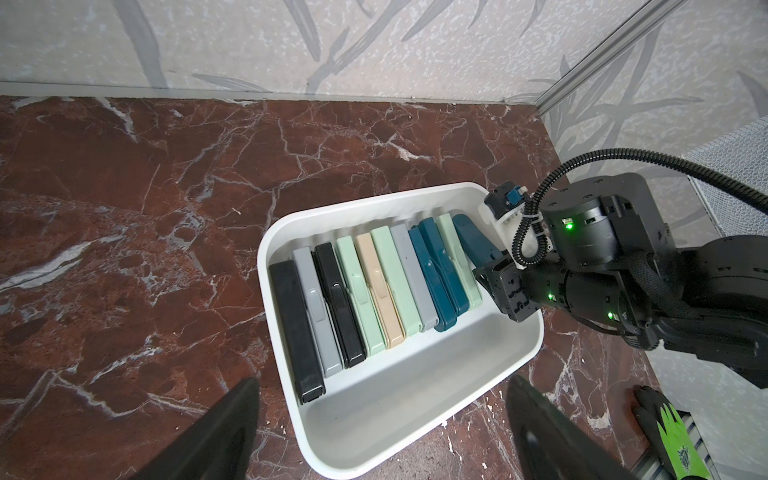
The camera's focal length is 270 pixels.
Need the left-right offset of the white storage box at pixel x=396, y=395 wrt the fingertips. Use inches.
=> right: 0.7 inches
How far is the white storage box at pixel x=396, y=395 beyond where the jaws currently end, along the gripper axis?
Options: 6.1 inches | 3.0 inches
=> 6.1 inches
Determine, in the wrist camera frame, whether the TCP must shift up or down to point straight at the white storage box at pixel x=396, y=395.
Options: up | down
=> down
